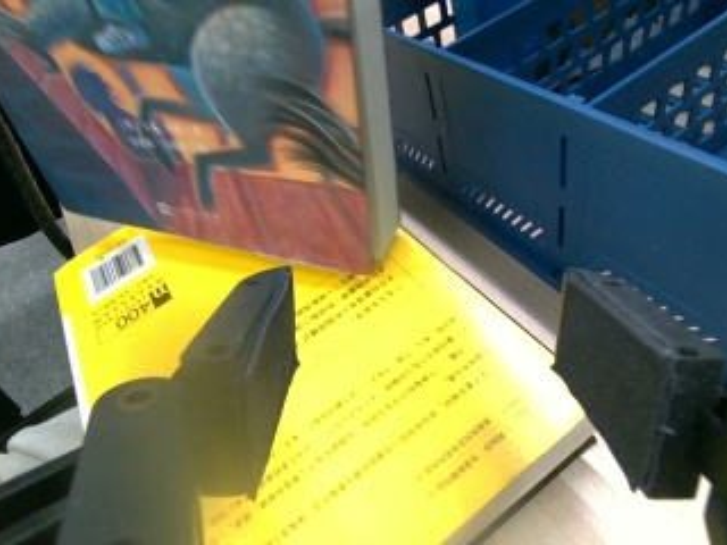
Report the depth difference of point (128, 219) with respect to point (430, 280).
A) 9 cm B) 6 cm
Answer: B)
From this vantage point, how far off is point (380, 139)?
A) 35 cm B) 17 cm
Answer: B)
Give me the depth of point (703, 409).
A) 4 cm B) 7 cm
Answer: B)
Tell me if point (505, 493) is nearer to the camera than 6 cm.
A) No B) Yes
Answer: A)
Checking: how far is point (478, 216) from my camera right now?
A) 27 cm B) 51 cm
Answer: A)
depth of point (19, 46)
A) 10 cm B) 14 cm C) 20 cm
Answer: C)
